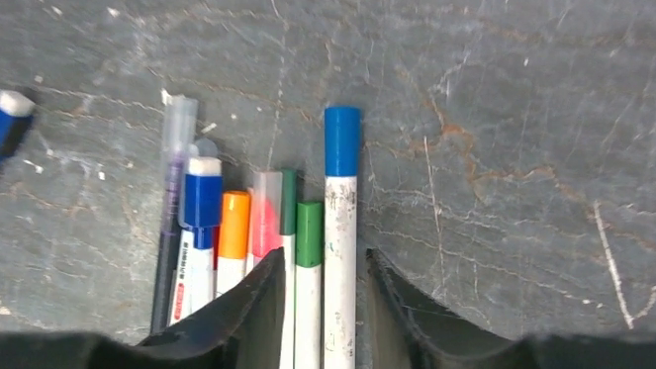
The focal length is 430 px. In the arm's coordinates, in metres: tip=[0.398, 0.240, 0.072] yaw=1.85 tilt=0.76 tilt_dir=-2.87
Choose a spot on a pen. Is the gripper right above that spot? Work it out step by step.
Pen: pixel (342, 131)
Spot straight below the gripper: (326, 232)
Gap right in the picture ~ 0.007 m
Gap up in the picture ~ 0.047 m
Picture right, in the arm's axes = (cos(yaw), sin(yaw)) = (cos(1.85), sin(1.85)) = (-0.276, 0.961)
Picture up, in the arm's axes = (-sin(yaw), cos(yaw)) = (-0.961, -0.276)
Move = gap right * picture right + gap up * picture up = 0.007 * (-0.276, 0.961) + 0.047 * (-0.961, -0.276) = (-0.047, -0.006) m
Target = tip + move = (0.398, 0.240) + (-0.047, -0.006) = (0.351, 0.234) m
Distance to move = sqrt((-0.047)**2 + (-0.006)**2) = 0.047 m
Lined up (within 0.02 m)? 0.047 >= 0.02, so no
